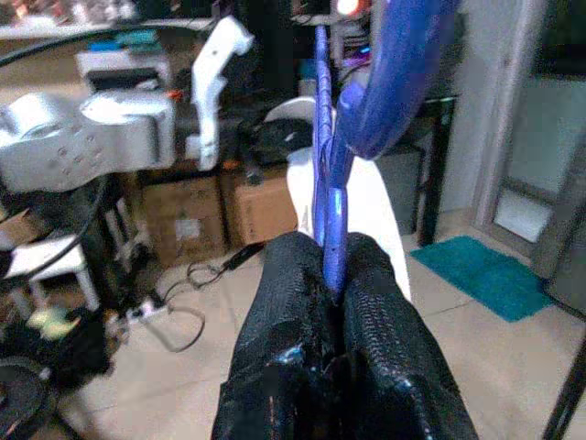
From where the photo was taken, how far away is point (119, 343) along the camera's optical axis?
117.2 cm

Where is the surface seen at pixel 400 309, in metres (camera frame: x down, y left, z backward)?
(0.017, -0.019, -0.066)

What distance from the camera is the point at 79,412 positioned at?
0.97 metres

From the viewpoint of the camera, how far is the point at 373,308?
6.5 cm

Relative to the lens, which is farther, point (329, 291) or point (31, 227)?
point (31, 227)

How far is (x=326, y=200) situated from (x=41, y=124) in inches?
9.35

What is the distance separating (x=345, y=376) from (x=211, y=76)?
0.27m

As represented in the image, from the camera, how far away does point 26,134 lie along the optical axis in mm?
238

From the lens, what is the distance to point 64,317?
1.08 metres

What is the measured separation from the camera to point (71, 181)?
27.0cm

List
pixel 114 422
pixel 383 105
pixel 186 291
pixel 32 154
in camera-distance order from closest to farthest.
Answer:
pixel 383 105, pixel 32 154, pixel 114 422, pixel 186 291

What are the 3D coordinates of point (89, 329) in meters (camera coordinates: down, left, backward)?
(0.333, 0.587, -1.075)

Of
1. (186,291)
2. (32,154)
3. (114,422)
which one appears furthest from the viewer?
(186,291)

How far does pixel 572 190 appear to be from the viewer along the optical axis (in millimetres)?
1094

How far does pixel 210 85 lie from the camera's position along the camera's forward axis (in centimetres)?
28.5

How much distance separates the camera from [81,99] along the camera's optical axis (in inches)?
10.85

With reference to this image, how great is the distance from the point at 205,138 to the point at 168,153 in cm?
3.3

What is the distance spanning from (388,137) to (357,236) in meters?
0.03

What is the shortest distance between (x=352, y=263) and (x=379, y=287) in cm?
1.1

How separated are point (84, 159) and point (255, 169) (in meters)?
0.12

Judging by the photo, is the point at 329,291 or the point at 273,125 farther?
the point at 273,125

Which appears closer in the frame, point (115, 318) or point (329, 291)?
point (329, 291)

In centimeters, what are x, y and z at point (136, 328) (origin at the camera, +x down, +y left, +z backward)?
(37.7, 51.3, -122.9)
